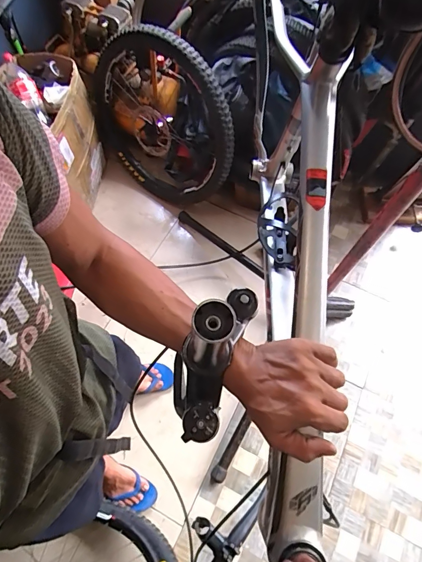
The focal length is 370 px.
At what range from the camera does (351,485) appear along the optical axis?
131.3 centimetres

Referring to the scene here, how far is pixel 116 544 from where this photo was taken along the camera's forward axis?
1109mm

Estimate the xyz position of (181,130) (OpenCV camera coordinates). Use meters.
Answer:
(-0.126, -0.635, 1.535)

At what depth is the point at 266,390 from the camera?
398 millimetres

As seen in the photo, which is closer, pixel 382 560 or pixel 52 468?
pixel 52 468

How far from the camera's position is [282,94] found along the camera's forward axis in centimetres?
137.6

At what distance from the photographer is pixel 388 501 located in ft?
4.24

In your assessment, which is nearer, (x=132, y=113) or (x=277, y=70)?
(x=277, y=70)

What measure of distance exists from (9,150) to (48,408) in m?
0.22

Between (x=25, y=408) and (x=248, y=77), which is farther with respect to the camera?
(x=248, y=77)

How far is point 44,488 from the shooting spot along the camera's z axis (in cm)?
44.3

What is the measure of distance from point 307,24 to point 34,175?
1213 mm

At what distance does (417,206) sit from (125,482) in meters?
1.66

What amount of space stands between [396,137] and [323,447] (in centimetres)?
143.5

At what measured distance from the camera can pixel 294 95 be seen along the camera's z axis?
1.35 meters

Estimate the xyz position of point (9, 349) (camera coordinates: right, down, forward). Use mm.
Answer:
(-147, 50, 265)

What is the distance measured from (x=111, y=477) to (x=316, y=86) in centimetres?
124.9

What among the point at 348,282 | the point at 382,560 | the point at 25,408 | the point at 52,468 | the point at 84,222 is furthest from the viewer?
the point at 348,282

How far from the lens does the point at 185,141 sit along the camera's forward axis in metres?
1.46

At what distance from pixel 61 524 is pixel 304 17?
59.93 inches

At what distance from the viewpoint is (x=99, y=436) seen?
524 mm

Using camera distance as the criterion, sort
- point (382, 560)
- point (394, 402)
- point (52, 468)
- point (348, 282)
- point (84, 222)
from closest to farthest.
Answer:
1. point (84, 222)
2. point (52, 468)
3. point (382, 560)
4. point (394, 402)
5. point (348, 282)

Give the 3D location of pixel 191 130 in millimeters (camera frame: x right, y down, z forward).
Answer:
(-83, -632, 1523)
